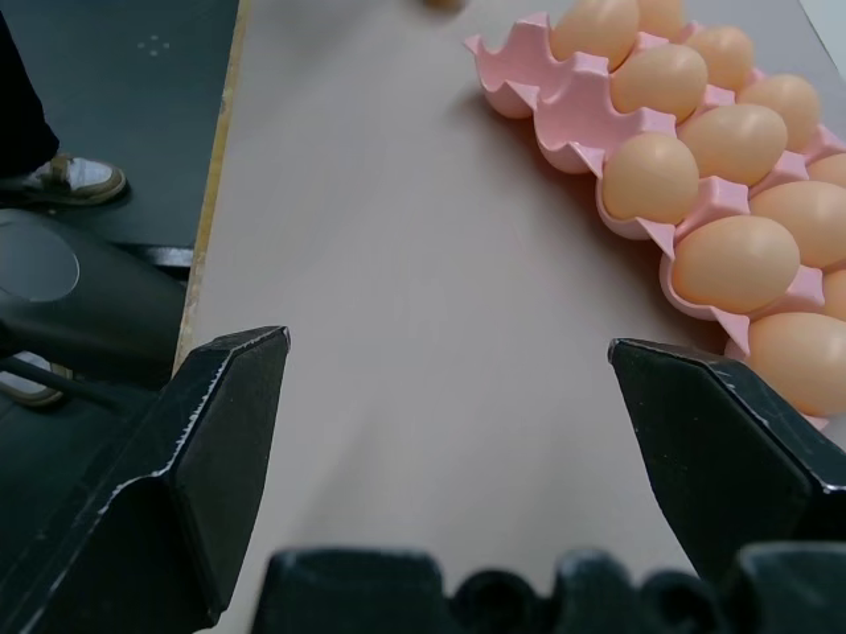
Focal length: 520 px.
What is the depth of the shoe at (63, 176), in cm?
111.4
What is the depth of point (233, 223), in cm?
21.8
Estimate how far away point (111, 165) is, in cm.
108.8
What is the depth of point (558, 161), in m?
0.236
